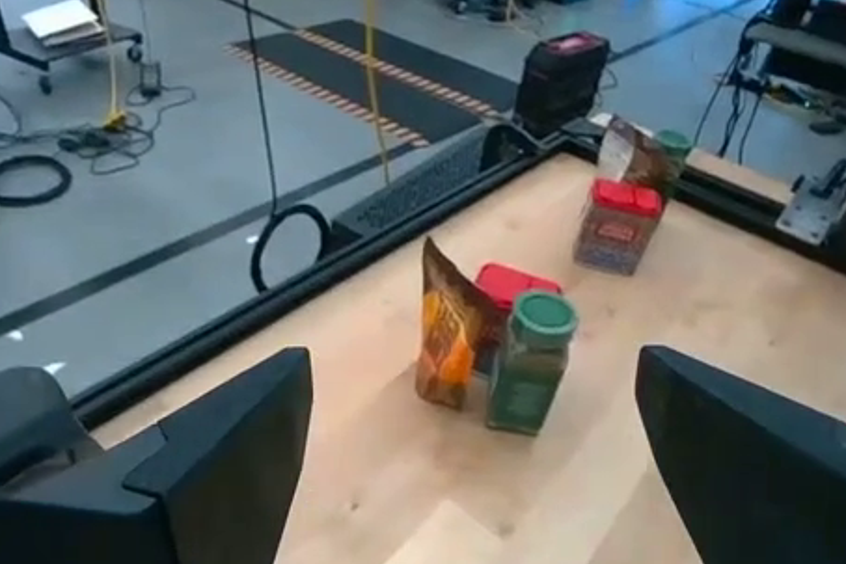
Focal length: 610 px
Looking at the image, is the jar at (532, 362) situated on the gripper's left or right? Reply in plain English. Should be right.
Along the gripper's pointing direction, how far is the fingertip plane from the sachet at (446, 324)? Reply in plain English. 29.5 centimetres.
How far must the jaws travel forward to reach the level of the jar at (532, 362)? Reply in plain English. Roughly 26.0 centimetres.
